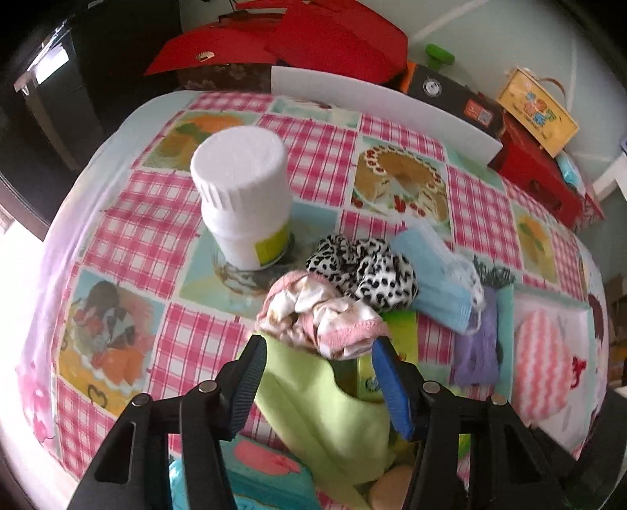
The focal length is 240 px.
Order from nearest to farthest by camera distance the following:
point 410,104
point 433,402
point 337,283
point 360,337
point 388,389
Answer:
1. point 433,402
2. point 388,389
3. point 360,337
4. point 337,283
5. point 410,104

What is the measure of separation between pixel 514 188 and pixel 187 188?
0.47m

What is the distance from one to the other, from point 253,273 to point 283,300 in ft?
0.17

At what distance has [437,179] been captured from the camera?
250 mm

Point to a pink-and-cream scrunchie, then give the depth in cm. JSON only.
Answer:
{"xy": [318, 314], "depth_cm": 13.5}

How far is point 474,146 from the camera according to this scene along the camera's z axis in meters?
0.30

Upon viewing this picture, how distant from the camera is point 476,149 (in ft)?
0.99

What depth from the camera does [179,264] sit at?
7.13 inches

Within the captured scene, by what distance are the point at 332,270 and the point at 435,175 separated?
19.8 centimetres

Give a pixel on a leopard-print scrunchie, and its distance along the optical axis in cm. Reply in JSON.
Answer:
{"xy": [368, 267], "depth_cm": 15.0}

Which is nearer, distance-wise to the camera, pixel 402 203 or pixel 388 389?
pixel 388 389

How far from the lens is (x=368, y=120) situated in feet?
0.88

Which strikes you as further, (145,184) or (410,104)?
(410,104)

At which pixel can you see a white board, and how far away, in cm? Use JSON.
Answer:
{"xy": [384, 106], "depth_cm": 29.3}

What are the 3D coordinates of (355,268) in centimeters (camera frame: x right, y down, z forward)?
(2.6, -0.5, 16.3)

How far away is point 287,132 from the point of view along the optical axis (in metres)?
0.24

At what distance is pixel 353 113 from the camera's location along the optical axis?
270mm

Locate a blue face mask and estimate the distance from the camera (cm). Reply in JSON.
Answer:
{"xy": [435, 275], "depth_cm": 17.9}

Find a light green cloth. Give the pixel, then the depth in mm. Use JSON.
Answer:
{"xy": [329, 416], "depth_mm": 145}

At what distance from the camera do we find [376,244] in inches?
6.64

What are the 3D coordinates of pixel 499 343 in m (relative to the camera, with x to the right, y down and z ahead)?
(0.177, 0.065, 0.180)

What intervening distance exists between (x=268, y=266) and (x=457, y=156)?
0.998 ft

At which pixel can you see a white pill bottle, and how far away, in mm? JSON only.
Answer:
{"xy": [245, 204], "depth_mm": 109}
